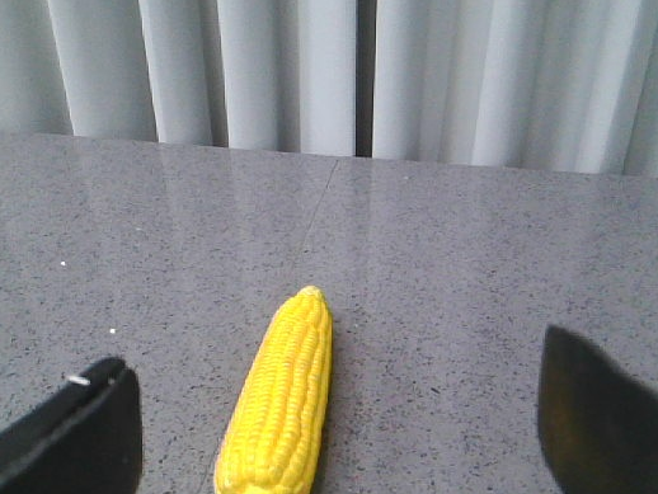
<question>Give me the range from the camera to pixel [498, 74]. (in inches)</question>
<answer>Roughly 26.1 inches from the viewpoint.</answer>
<question>If you measured straight from pixel [252, 197] to pixel [559, 104] with a ruler, what would you get (inches)?</question>
<answer>About 13.8 inches, straight-line.</answer>
<question>Quick one: depth of pixel [579, 57] (inches)?</question>
<answer>I'd say 25.4 inches.</answer>
